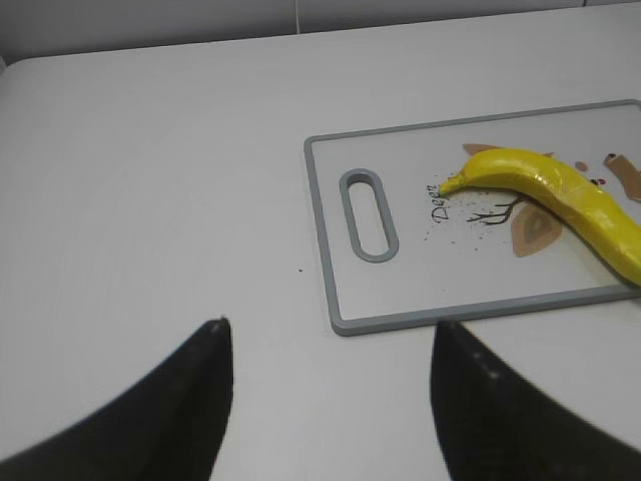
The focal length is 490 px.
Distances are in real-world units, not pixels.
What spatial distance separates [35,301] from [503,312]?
1.243 feet

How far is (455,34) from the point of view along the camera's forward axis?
2.102 feet

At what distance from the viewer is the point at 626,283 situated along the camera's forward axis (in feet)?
1.262

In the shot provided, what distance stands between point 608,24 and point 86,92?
662mm

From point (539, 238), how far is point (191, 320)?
294 mm

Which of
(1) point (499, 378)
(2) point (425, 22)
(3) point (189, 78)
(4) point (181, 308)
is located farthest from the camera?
(2) point (425, 22)

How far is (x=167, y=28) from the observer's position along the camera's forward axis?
0.670 meters

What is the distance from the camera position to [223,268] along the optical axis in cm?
42.3

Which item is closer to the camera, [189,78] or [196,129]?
[196,129]

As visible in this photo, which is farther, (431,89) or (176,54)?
(176,54)

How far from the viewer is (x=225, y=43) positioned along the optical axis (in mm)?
663

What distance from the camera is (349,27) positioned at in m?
0.693

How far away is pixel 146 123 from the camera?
0.560m

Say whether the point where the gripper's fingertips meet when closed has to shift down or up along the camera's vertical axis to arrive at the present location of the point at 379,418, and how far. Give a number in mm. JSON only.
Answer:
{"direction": "down", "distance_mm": 98}

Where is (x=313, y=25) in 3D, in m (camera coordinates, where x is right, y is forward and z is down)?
(-0.013, 0.686, -0.278)

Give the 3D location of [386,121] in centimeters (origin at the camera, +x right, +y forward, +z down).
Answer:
(6.8, 53.6, -11.3)

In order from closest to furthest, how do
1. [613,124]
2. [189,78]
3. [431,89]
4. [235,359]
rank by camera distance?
[235,359] < [613,124] < [431,89] < [189,78]

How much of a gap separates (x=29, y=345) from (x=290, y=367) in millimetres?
207

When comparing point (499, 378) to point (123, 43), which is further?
point (123, 43)

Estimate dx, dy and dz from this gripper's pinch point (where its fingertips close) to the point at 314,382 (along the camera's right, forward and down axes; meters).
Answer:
(-0.008, 0.234, 0.080)

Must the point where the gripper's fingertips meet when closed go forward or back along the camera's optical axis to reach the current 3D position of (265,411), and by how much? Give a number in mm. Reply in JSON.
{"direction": "forward", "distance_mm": 222}

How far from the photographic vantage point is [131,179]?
50.1cm

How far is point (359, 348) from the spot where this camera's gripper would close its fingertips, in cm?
25.7

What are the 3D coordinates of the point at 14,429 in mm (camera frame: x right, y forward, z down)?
(-214, 344, 141)

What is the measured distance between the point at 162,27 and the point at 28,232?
349mm

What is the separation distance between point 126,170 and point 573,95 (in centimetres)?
48.6

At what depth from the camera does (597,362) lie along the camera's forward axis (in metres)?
0.351
